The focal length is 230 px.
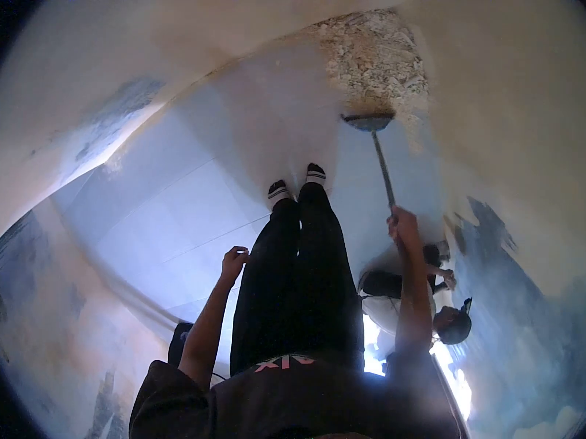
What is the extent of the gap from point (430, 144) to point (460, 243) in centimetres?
65.6

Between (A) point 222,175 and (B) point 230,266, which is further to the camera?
(A) point 222,175

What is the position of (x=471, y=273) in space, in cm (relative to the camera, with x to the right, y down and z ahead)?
(111.5, 35.1, 105.7)

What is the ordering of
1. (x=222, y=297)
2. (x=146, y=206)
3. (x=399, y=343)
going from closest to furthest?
1. (x=399, y=343)
2. (x=222, y=297)
3. (x=146, y=206)

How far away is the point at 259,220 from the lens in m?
1.25

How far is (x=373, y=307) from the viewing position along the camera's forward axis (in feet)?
4.39

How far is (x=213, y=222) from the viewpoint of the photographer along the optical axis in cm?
127.5

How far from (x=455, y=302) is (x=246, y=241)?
1.75 metres

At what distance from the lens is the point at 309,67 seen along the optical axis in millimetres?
866

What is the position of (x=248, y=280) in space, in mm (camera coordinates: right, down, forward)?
(-155, 210, 748)

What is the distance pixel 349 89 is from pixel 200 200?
1.00 metres

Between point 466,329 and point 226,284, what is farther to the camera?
point 466,329

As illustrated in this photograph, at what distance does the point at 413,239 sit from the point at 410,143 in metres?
0.89

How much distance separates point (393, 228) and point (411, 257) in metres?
0.08

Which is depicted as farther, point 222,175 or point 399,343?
point 222,175

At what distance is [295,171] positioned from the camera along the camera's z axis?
113.2cm

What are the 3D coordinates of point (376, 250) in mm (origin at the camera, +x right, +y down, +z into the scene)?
(549, 205, 1402)

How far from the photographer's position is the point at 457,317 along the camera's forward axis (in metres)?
0.96

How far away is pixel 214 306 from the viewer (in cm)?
52.0

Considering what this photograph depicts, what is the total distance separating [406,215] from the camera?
1.610 ft

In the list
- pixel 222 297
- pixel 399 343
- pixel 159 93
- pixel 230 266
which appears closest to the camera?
pixel 399 343

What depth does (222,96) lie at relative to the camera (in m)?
0.94

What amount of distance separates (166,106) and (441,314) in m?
1.92
